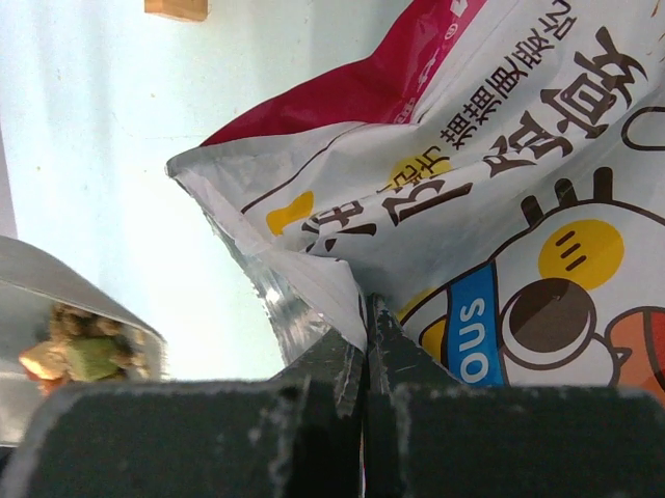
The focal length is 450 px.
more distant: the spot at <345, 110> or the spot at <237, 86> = spot at <237, 86>
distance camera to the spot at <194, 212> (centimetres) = 44.9
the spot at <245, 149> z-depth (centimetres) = 18.5
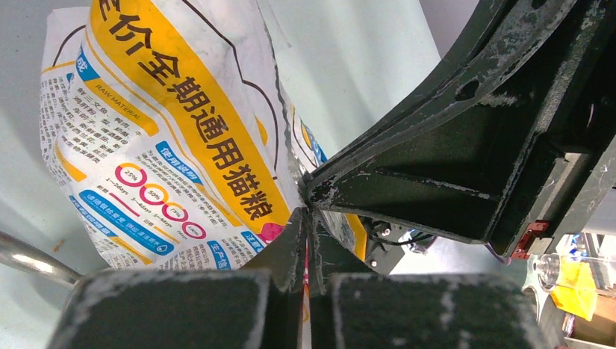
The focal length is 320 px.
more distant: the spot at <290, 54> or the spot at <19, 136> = spot at <290, 54>
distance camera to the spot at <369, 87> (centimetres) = 53.7
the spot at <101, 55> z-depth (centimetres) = 15.1
